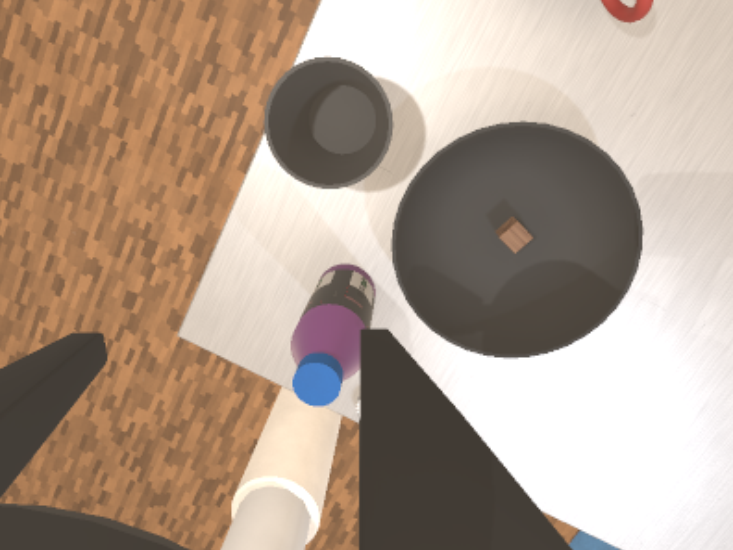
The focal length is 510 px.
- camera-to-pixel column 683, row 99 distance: 385mm
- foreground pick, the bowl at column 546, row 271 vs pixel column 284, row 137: pixel column 284, row 137
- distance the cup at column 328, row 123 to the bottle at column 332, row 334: 179mm
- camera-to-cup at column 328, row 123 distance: 409mm
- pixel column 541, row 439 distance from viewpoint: 498mm
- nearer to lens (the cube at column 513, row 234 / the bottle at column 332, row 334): the bottle
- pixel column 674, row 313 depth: 445mm
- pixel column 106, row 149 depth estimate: 1276mm
